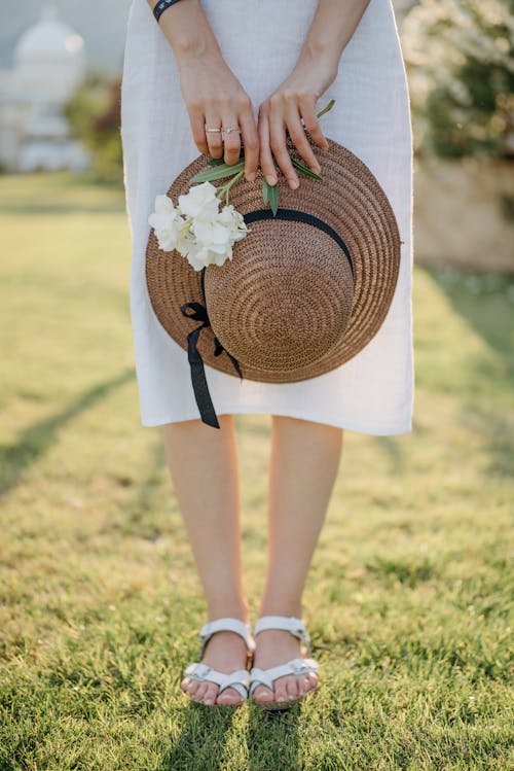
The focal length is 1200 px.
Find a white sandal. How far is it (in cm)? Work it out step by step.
Location: (282, 668)
Endpoints: (273, 709), (290, 616)
Span in pixels = sqrt((290 - 273)^2 + (709 - 616)^2) = 95 px
Actual span: about 14.0 cm
Depth = focal length * actual span / span in pixels = 1200 * 14.0 / 95 = 176.8 cm
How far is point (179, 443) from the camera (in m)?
1.808
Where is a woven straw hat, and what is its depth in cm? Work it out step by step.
Location: (284, 277)
Endpoints: (185, 349), (389, 201)
Span in pixels = sqrt((389 - 185)^2 + (349 - 201)^2) = 252 px
Actual span: about 33.8 cm
Depth = focal length * actual span / span in pixels = 1200 * 33.8 / 252 = 161.0 cm
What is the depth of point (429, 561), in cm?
210.2
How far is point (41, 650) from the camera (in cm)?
181.6
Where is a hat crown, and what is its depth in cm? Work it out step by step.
Location: (281, 296)
Endpoints: (231, 354), (332, 238)
Span in pixels = sqrt((332 - 231)^2 + (354 - 238)^2) = 154 px
Actual span: about 20.3 cm
Depth = focal length * actual span / span in pixels = 1200 * 20.3 / 154 = 158.2 cm
